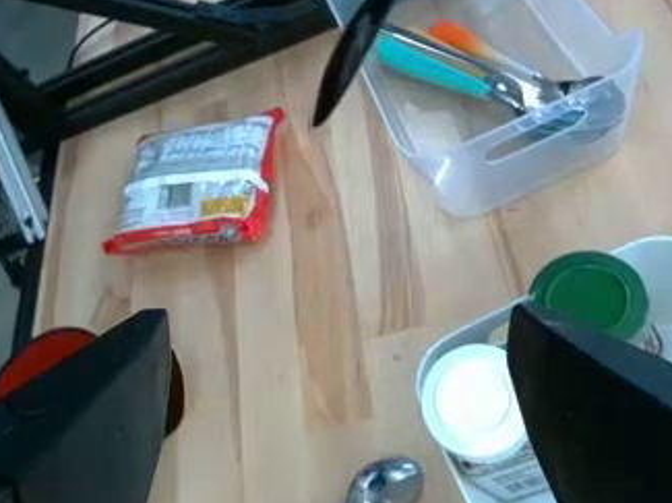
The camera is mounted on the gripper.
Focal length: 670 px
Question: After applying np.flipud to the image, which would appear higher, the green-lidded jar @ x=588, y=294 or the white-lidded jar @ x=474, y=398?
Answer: the white-lidded jar

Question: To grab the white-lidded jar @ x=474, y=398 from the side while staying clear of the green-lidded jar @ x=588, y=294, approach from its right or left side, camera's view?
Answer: left

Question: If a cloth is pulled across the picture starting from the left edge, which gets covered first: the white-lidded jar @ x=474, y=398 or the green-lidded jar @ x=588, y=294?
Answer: the white-lidded jar

